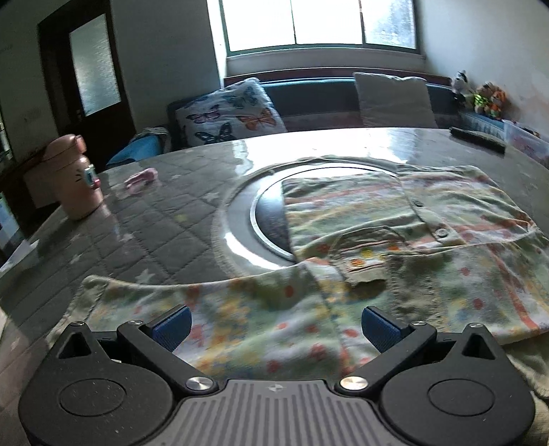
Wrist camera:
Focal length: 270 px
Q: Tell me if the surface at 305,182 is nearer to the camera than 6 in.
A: no
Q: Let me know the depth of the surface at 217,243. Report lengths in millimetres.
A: The camera is 275 mm from the surface at 217,243.
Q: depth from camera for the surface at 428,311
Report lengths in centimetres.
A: 15.8 cm.
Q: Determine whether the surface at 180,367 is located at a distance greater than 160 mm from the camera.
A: no
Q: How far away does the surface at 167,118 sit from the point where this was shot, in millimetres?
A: Depth: 1770 mm.
